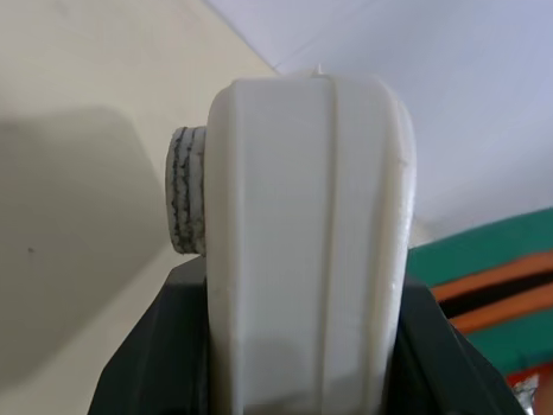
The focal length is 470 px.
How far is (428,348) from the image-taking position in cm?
6.3

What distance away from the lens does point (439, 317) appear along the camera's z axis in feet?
0.233

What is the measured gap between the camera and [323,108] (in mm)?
67

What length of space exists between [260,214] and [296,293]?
0.012 m

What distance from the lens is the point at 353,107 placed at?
6.7 centimetres

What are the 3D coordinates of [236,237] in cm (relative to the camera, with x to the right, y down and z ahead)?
(-0.5, 0.4, 6.4)

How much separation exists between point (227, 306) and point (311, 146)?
2.5 cm

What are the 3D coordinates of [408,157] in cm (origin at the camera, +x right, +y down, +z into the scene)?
(1.8, -0.7, 6.6)

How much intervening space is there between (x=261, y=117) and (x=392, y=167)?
0.019m

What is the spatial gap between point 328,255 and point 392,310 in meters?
0.012

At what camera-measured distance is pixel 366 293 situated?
2.46 inches

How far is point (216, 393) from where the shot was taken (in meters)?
0.065

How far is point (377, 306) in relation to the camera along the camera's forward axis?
0.205 ft

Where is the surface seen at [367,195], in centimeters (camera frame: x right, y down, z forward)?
(1.2, -0.2, 6.4)

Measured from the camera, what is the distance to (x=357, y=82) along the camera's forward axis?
0.069 m

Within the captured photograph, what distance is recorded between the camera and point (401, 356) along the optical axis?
0.063m

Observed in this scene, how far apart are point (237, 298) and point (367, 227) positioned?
0.065 ft
